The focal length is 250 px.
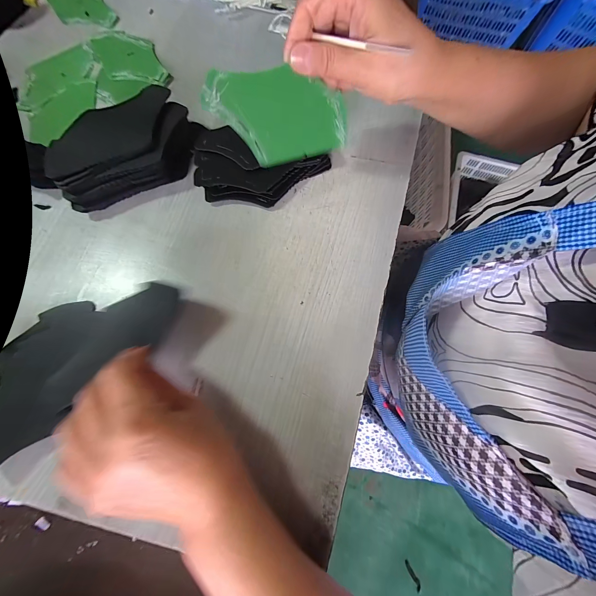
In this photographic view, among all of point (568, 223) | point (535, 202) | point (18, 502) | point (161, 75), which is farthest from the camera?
point (161, 75)

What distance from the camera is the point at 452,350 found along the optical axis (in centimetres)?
20.5

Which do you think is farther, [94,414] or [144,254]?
[144,254]

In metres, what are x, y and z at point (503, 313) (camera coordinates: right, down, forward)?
(0.146, 0.011, 0.180)

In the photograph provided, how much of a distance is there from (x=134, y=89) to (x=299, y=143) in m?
0.247

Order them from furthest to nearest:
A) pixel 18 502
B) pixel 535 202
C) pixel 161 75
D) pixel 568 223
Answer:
pixel 161 75 → pixel 18 502 → pixel 535 202 → pixel 568 223

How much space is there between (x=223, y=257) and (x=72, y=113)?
280 mm

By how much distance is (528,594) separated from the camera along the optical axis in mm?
147

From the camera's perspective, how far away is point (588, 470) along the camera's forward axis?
130mm

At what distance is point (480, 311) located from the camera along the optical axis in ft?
0.653

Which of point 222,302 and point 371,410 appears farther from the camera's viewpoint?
point 371,410

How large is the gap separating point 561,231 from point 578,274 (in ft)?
0.101

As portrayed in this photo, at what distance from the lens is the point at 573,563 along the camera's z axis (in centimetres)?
13.3

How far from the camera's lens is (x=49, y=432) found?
21.1 cm

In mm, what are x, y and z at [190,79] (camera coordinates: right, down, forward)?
(-143, -291, 338)

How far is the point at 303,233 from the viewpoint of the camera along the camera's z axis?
0.281 m

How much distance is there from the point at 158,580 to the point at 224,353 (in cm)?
18.7

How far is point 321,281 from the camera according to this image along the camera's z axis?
0.878 ft

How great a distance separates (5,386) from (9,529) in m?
0.115

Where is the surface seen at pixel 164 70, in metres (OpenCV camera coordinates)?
(-0.172, -0.293, 0.327)

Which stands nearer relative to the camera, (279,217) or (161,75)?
(279,217)

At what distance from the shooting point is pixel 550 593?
143 mm

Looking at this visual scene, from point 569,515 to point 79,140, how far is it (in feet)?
1.548
